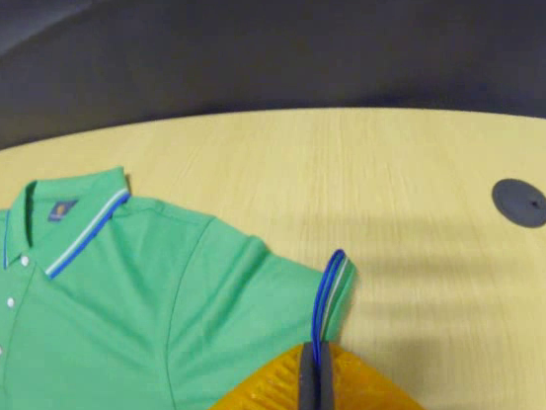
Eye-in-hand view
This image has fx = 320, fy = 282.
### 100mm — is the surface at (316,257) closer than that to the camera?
no

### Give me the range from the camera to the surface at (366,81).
289mm

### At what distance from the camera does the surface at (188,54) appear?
286mm

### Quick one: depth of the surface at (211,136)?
312mm

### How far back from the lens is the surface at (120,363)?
153mm

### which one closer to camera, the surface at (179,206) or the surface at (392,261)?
the surface at (392,261)

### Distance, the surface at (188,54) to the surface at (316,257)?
261mm

